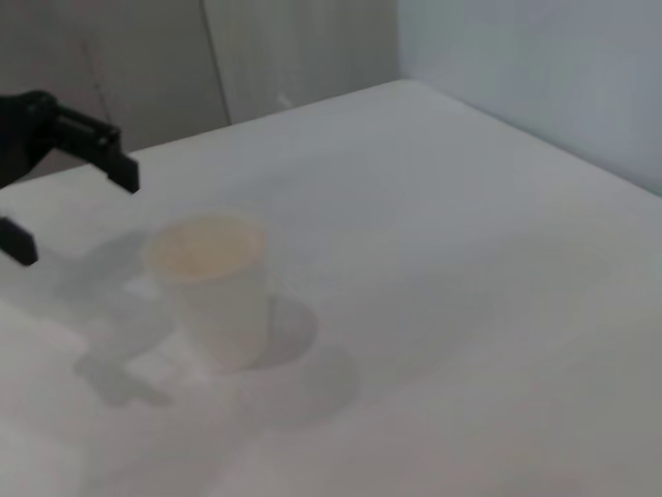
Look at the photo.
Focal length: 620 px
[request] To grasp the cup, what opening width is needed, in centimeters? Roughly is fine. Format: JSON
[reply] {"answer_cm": 6}
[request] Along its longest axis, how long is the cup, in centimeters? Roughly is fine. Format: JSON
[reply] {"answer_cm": 10}
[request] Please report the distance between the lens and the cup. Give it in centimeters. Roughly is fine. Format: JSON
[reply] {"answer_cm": 40}
